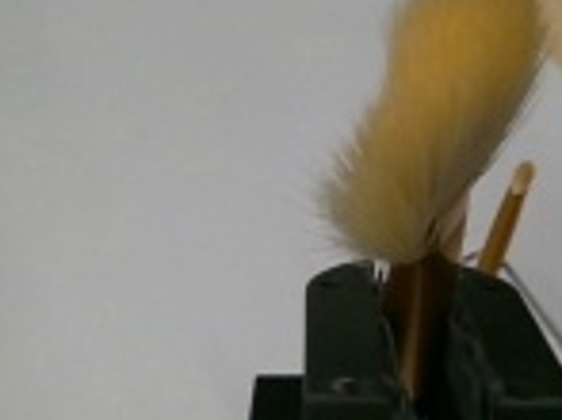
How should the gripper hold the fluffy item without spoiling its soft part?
Hold it by the brown stem and keep the jaws off the soft fibres.
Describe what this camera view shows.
A fluffy, yellowish tuft rises above a brown handle or stem between dark gripper jaws. A thin brown stick with a pale tip is behind it on the right. The background is a plain pale grey surface.
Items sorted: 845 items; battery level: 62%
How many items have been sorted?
845 items have been sorted.
How much distance separates the camera from pixel 200,219?
39.9 cm.
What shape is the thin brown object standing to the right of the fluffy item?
A thin rod with a rounded tip
